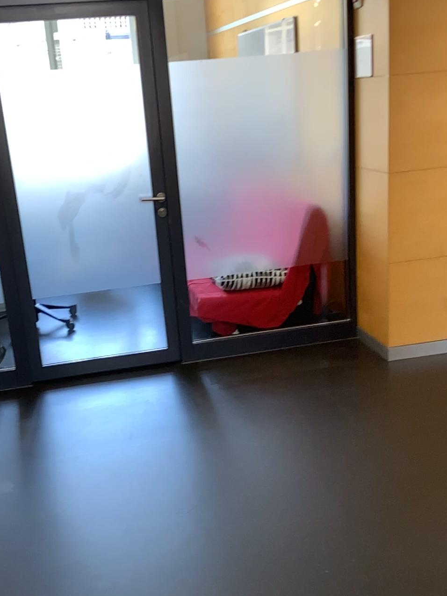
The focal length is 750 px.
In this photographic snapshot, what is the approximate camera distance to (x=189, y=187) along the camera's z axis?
14.2ft

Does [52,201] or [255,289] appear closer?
[52,201]

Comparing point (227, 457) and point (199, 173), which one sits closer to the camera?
point (227, 457)

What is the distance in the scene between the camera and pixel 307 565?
2543 millimetres

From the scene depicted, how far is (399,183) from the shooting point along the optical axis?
13.3 feet

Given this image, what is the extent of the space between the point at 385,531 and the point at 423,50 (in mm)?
2514

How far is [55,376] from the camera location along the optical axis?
4.33 m

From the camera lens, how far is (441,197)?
4.16 m

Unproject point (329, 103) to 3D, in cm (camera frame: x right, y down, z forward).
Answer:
(62, -114, 438)

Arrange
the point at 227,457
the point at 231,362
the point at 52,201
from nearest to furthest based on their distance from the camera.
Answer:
1. the point at 227,457
2. the point at 52,201
3. the point at 231,362

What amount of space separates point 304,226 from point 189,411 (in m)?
1.42

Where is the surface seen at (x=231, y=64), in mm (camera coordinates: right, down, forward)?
(42, -1310, 4202)

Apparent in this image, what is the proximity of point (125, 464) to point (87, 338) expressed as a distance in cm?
134

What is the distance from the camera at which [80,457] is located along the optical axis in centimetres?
342

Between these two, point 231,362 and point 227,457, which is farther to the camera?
point 231,362

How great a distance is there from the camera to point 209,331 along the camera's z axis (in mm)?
4638

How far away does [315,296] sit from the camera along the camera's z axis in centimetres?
474

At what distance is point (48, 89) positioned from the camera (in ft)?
13.2

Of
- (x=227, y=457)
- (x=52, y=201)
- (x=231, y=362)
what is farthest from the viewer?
(x=231, y=362)

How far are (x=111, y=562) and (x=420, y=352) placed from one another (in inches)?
94.9

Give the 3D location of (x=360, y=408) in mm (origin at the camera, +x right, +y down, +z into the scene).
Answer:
(690, 554, 3749)

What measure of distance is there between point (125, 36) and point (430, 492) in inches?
110

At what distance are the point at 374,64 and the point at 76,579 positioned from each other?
2.86 metres
